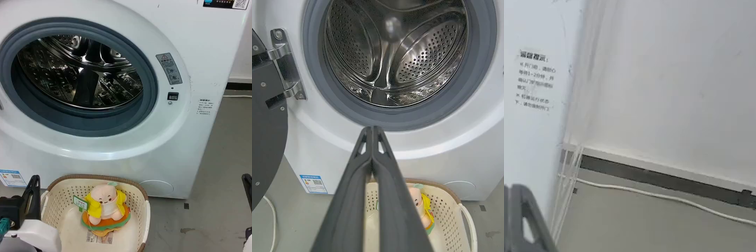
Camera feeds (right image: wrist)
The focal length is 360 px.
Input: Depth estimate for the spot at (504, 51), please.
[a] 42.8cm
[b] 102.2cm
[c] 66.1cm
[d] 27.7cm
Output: d
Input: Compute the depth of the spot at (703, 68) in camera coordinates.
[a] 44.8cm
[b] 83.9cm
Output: b
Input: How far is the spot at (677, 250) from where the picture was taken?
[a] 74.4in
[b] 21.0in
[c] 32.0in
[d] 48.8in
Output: c
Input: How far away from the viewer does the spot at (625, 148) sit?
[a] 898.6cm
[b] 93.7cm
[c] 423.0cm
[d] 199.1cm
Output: b
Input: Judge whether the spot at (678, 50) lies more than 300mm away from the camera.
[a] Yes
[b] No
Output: a
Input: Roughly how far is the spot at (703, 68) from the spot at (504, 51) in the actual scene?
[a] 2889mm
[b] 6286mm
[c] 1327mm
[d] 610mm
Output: d
